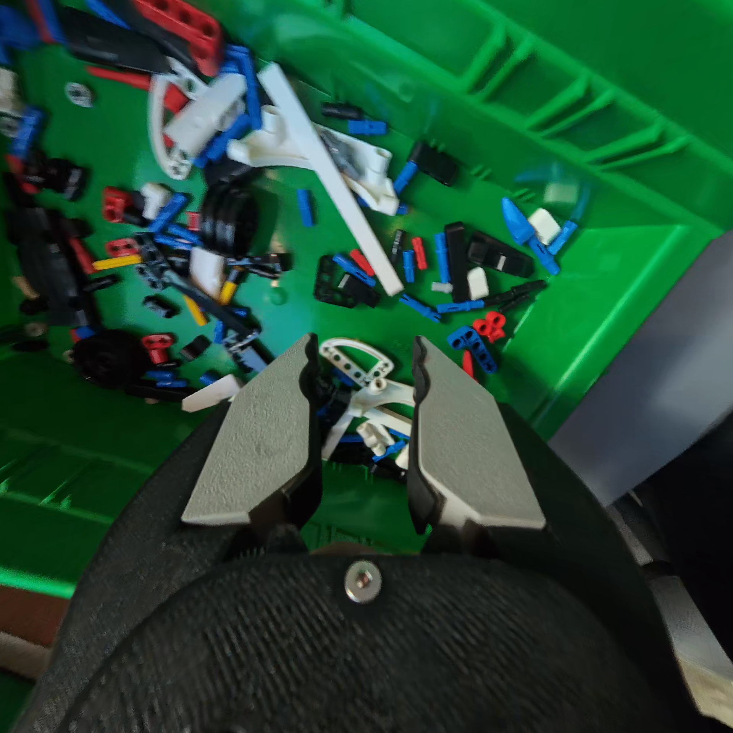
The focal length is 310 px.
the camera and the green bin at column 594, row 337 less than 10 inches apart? Yes
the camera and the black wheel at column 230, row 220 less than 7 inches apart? Yes
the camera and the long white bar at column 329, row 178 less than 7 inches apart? Yes
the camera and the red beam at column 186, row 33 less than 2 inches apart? No
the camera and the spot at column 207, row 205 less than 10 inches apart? Yes
